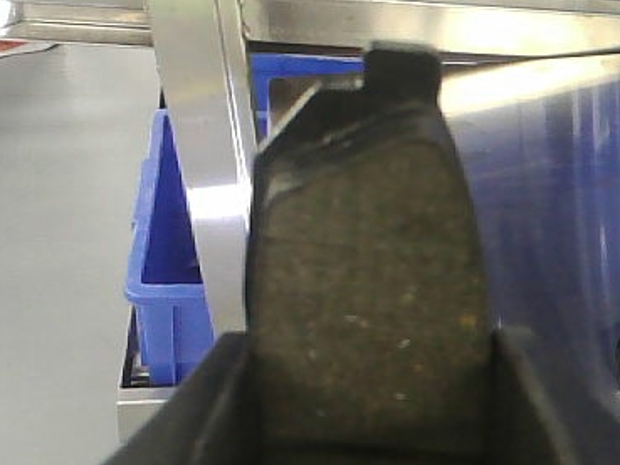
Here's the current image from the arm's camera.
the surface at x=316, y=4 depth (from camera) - 59.3 cm
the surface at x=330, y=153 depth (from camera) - 11.0 cm
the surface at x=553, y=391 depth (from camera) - 9.5 cm
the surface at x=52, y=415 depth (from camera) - 143.3 cm
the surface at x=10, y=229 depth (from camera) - 177.2 cm
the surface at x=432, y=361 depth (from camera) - 10.9 cm
